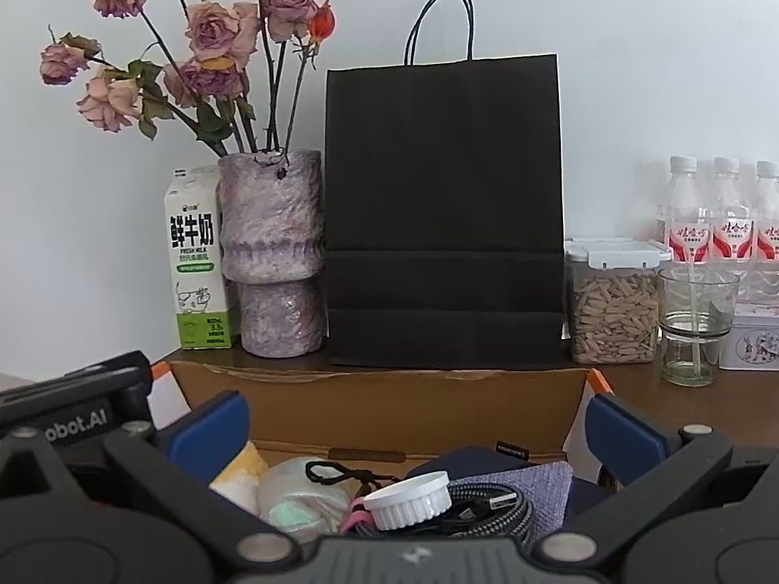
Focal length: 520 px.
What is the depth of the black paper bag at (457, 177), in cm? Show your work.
Physical span ≈ 24.5 cm
Edge pixels: (326, 181), (560, 175)
Apparent span = √((560 - 326)² + (181 - 175)²) = 234 px
Depth = focal length × physical span / apparent span = 520 × 24.5 / 234 = 54.4 cm
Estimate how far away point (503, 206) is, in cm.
51.3
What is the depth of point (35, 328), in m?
0.81
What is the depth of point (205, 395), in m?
0.38
